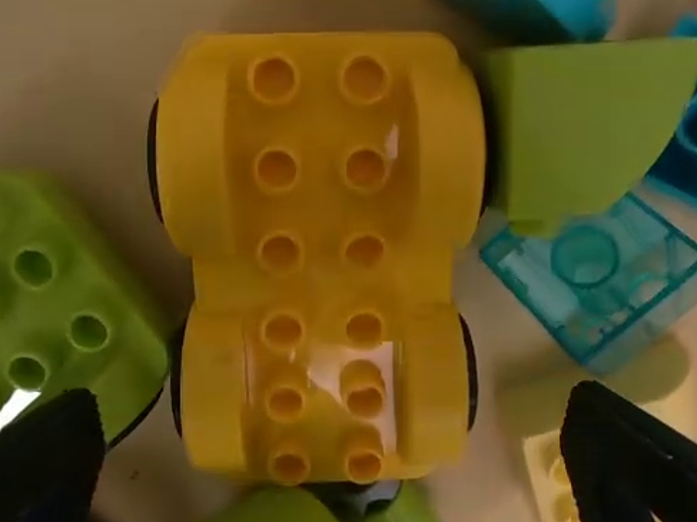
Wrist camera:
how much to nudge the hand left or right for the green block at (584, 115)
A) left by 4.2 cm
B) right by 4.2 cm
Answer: B
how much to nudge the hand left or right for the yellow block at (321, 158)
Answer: Left by 0.2 cm
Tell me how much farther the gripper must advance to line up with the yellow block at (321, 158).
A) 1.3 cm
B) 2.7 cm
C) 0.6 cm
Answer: B
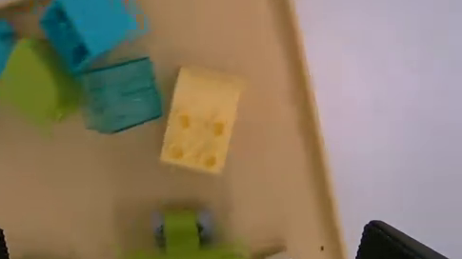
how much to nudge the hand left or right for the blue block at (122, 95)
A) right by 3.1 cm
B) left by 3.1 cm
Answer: B
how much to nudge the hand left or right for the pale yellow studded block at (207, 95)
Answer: Right by 1.2 cm
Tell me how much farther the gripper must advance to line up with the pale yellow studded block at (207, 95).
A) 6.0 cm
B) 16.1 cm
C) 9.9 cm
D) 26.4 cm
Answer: C
